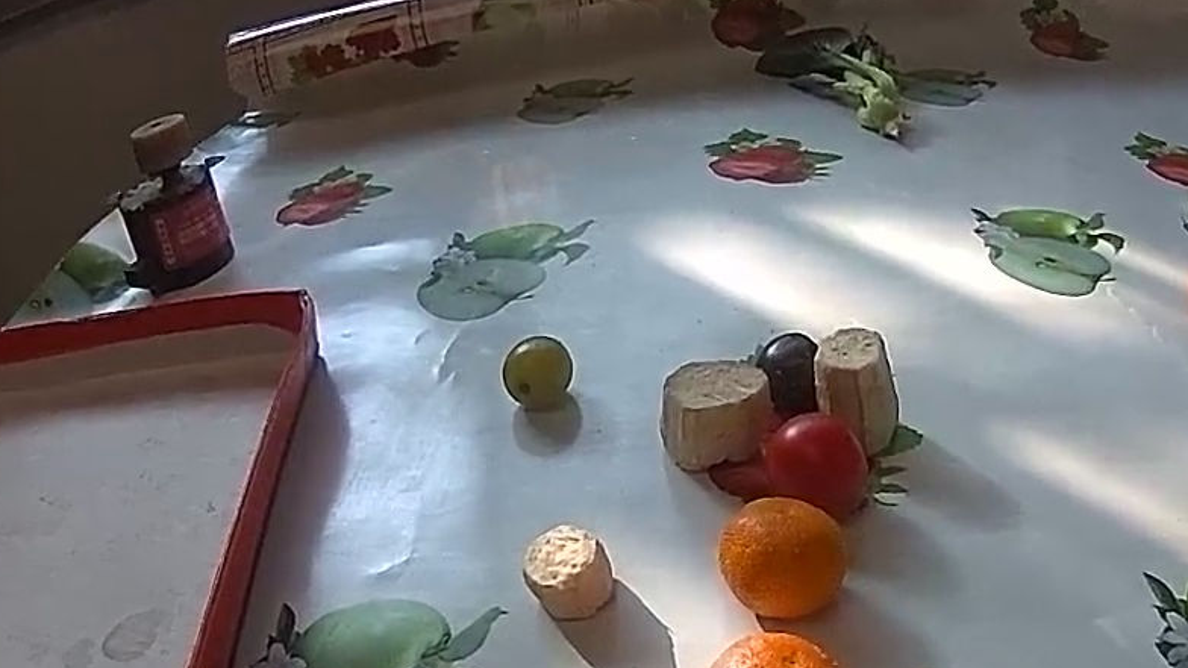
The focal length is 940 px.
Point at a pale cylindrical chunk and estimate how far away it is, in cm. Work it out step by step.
Location: (570, 573)
Edge pixels: (543, 534), (596, 612)
Size in pixels = √((596 − 543)² + (612 − 534)²) = 94 px
True size ≈ 2.7 cm
Depth = focal length × true size ÷ size in pixels = 940 × 2.7 ÷ 94 = 27.0 cm
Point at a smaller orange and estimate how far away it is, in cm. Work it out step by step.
Location: (781, 552)
Edge pixels: (719, 557), (847, 557)
Size in pixels = 847 − 719 = 128 px
True size ≈ 3.5 cm
Depth = focal length × true size ÷ size in pixels = 940 × 3.5 ÷ 128 = 25.7 cm
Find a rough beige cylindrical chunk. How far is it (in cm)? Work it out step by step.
Location: (714, 409)
Edge pixels: (661, 415), (772, 415)
Size in pixels = 772 − 661 = 111 px
True size ≈ 3.6 cm
Depth = focal length × true size ÷ size in pixels = 940 × 3.6 ÷ 111 = 30.5 cm
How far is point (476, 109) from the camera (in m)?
0.63
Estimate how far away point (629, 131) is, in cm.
57.4
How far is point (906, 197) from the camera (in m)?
0.48
